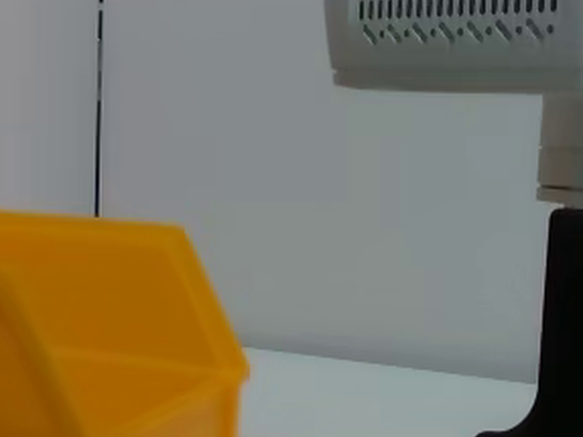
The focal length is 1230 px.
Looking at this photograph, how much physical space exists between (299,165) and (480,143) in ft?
0.402

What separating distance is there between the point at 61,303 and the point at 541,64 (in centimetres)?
31.7

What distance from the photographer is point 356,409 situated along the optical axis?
70.8 cm

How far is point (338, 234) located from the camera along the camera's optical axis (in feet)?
2.757

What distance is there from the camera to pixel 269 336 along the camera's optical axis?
2.827 ft

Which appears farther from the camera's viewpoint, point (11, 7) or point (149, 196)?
point (149, 196)

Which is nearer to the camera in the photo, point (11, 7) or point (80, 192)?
point (11, 7)

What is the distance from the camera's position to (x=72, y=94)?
857 millimetres

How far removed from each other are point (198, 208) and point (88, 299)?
1.088 ft

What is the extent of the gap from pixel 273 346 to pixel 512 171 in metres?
0.204

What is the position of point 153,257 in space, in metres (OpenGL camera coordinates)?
(-0.059, -0.017, -0.530)

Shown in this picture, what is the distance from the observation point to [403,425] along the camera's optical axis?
0.678 metres

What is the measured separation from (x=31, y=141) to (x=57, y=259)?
0.289m

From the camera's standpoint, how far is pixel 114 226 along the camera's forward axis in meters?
0.539

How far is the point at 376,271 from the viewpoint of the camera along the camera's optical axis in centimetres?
83.4

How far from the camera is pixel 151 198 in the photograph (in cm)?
88.0

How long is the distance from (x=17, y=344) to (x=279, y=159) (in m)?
0.454

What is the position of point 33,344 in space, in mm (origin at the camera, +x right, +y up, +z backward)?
(-86, -42, -407)

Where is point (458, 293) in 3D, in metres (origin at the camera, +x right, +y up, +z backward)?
(0.109, -0.050, -0.820)

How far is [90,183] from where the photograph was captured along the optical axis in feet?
2.915
